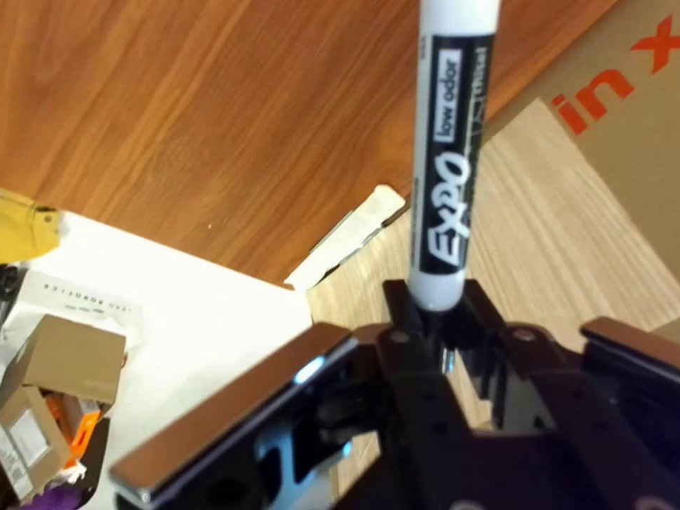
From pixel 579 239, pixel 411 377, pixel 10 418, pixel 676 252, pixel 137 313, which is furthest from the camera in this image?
pixel 137 313

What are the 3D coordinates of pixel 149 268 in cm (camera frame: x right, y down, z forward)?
(-50.3, 3.5, 137.8)

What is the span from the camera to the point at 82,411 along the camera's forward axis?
1336 mm

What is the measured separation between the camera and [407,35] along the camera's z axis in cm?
25.7

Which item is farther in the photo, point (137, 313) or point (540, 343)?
point (137, 313)

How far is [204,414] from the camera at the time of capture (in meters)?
0.10

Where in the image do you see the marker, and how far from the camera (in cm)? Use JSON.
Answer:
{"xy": [450, 156], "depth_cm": 12.8}

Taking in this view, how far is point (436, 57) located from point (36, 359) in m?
1.43

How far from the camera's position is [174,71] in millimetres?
259

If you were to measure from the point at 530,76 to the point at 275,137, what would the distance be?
0.474 ft

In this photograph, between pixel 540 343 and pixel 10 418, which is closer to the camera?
pixel 540 343

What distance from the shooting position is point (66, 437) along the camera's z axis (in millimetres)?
1315

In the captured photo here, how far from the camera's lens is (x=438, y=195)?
13.4cm

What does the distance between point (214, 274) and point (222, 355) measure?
406 mm

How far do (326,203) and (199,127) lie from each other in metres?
0.09

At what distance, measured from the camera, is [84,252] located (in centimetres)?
130.4

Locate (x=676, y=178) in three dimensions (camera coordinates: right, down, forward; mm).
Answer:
(141, -32, 217)

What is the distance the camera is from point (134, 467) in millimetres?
85
